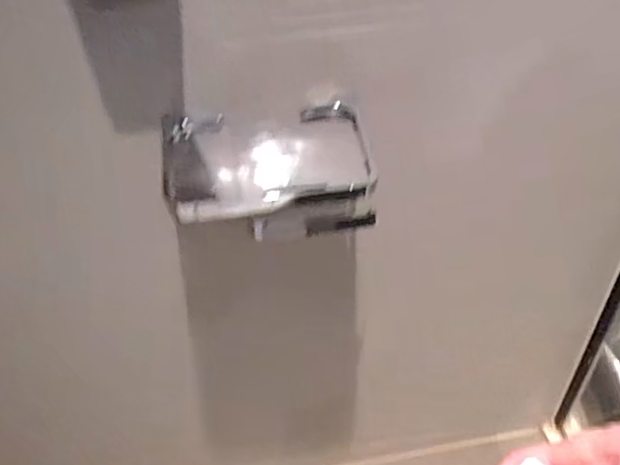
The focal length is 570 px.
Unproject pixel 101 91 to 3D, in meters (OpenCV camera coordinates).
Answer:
(-0.205, -0.139, 0.558)

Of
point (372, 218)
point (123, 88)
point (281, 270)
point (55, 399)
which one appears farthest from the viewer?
point (55, 399)

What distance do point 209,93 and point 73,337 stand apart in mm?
665

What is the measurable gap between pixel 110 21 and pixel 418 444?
0.965 metres

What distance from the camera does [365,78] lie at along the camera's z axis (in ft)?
1.921

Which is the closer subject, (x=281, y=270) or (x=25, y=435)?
(x=281, y=270)

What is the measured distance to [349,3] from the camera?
1.795 ft

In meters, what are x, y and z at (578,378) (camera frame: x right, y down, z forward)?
(0.494, 0.268, 1.040)

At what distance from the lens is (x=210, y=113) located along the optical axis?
57.7 centimetres

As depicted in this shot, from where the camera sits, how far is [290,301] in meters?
0.815

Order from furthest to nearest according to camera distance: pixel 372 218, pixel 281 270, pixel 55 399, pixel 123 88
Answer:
pixel 55 399 > pixel 281 270 > pixel 372 218 > pixel 123 88

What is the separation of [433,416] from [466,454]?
5.14 inches

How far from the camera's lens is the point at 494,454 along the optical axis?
114.2 cm

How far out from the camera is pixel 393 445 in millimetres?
1123

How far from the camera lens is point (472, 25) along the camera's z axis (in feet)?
1.951

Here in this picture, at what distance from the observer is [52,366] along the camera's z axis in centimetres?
105.4

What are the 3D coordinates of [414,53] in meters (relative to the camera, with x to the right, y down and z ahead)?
(0.108, -0.185, 0.584)

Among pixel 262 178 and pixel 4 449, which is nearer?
pixel 262 178

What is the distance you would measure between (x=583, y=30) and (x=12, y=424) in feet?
3.673

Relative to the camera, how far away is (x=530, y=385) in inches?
41.46

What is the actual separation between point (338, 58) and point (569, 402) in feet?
2.777

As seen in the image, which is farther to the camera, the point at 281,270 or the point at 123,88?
the point at 281,270

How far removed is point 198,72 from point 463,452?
94.6 cm
